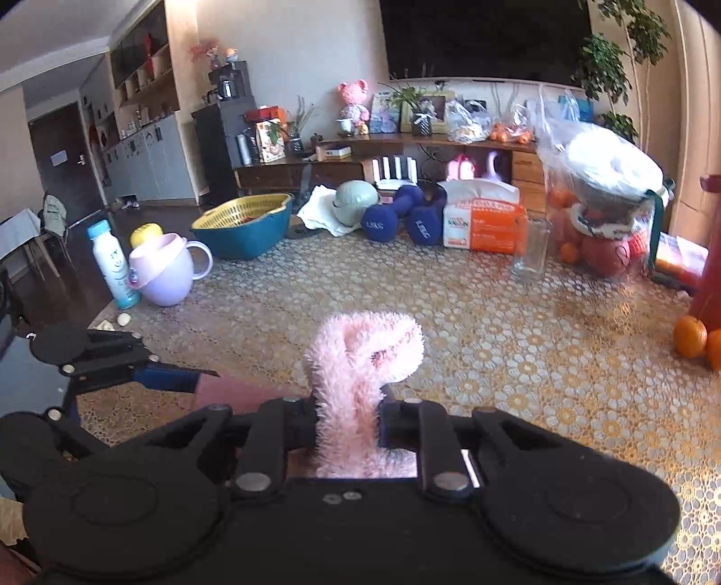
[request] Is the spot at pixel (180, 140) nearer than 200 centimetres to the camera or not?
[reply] no
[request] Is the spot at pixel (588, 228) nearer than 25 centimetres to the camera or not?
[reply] no
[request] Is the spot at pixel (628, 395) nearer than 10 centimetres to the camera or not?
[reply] no
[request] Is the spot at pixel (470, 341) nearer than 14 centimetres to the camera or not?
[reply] no
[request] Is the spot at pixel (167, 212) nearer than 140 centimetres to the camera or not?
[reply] no
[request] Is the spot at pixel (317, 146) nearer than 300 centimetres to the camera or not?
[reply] yes
